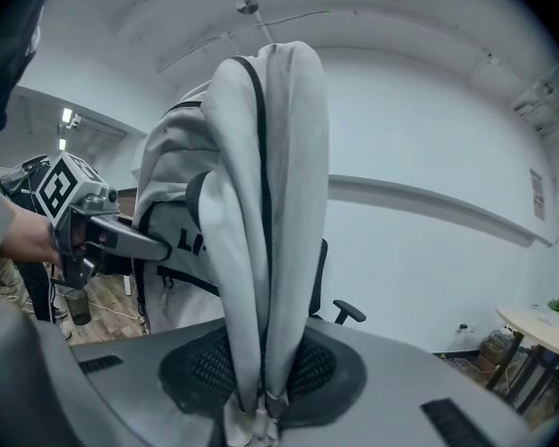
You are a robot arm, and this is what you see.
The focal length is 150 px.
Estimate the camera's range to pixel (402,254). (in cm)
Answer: around 95.5 cm
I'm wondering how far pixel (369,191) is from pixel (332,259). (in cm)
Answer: around 58.1 cm
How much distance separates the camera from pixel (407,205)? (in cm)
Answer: around 97.1 cm
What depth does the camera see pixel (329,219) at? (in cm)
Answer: around 114.1 cm
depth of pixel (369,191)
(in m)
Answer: around 1.064 m
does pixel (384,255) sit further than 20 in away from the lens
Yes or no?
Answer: yes
